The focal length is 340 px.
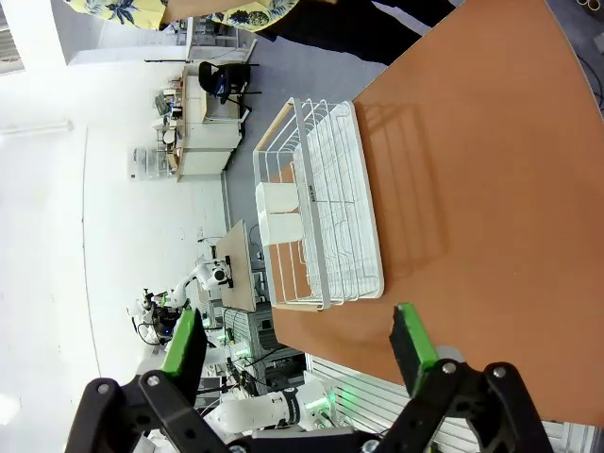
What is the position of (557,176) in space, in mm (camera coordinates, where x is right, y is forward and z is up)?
(299, 319, 67)

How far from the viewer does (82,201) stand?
330.4 cm

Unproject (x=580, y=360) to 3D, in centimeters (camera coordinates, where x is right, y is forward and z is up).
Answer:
(33.0, 28.6, -15.1)

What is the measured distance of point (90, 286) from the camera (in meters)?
3.15

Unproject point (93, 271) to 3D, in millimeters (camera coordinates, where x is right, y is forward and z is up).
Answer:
(-2259, 3210, -413)

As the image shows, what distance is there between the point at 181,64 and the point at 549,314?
3818mm

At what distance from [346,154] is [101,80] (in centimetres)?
349.1

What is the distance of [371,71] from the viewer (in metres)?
1.85

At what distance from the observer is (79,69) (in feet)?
8.91

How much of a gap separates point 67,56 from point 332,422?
3.71m

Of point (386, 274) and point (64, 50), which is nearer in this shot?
point (386, 274)

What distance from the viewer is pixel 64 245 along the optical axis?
3.10m

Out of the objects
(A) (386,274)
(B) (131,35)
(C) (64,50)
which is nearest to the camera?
(A) (386,274)

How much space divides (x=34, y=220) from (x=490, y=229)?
4.11 m

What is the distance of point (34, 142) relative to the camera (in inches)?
121.62

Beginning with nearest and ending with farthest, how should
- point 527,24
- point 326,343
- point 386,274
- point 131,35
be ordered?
point 527,24
point 386,274
point 326,343
point 131,35

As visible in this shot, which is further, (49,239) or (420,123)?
(49,239)

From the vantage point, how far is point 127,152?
12.161 feet

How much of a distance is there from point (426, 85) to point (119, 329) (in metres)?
3.69

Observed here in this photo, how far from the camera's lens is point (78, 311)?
3.03m

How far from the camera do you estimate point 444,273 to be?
508 millimetres

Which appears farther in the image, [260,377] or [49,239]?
[49,239]

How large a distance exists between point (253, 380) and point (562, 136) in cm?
210.3
